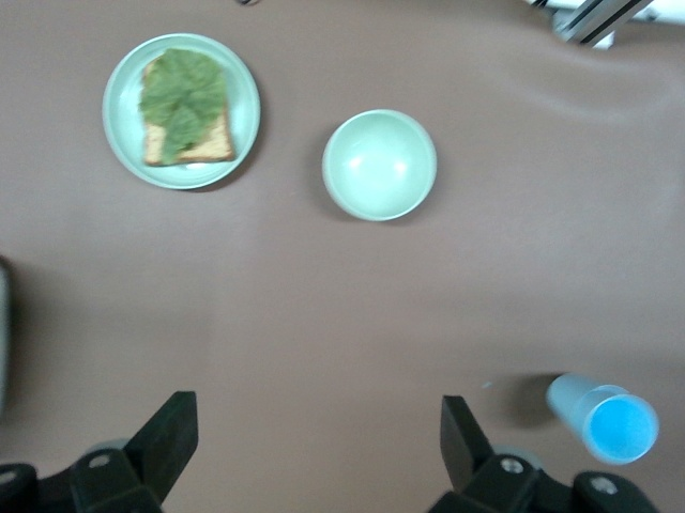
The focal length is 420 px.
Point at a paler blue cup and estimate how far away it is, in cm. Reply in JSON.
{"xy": [614, 422], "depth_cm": 50.6}
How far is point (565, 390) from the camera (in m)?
0.54
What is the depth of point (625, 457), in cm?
47.0
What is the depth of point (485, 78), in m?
0.56
